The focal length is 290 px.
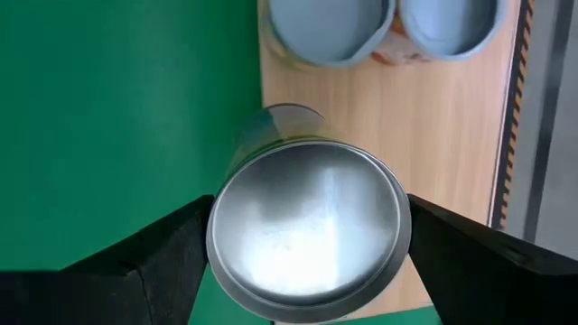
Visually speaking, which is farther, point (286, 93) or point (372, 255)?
point (286, 93)

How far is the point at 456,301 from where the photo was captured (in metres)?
0.077

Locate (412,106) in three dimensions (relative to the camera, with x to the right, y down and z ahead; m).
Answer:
(0.097, -0.045, 0.230)

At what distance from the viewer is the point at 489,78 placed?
0.755 ft

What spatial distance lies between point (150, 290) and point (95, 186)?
0.744 feet

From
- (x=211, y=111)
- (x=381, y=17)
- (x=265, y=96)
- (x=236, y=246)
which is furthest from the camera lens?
(x=211, y=111)

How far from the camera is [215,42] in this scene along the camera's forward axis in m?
0.237

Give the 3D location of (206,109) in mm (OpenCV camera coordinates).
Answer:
(-70, -45, 247)

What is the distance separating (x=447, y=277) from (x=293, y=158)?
56mm

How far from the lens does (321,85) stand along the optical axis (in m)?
0.214

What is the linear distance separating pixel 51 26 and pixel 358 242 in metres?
0.263

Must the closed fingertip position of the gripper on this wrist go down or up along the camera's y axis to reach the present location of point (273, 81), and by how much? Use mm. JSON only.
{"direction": "up", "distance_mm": 76}

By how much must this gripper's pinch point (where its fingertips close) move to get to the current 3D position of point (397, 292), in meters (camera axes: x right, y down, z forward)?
(0.090, 0.101, 0.160)

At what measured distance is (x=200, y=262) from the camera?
8.9cm

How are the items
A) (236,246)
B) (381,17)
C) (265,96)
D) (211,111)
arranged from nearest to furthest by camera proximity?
(236,246), (381,17), (265,96), (211,111)

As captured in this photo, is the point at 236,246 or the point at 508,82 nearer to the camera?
the point at 236,246

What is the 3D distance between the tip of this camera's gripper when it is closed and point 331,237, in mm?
10

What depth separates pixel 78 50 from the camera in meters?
0.221

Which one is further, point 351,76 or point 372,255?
point 351,76

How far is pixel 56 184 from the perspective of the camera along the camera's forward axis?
0.240 m

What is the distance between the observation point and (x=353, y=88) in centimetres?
21.9

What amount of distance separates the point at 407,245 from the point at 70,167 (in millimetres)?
261

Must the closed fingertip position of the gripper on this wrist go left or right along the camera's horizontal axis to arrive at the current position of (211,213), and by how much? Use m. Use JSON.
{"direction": "left", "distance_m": 0.035}

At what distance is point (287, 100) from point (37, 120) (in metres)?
0.197

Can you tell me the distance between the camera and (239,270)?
4.05 inches

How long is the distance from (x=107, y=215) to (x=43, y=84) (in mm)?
114

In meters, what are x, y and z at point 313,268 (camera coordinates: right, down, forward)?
(0.009, 0.039, 0.107)
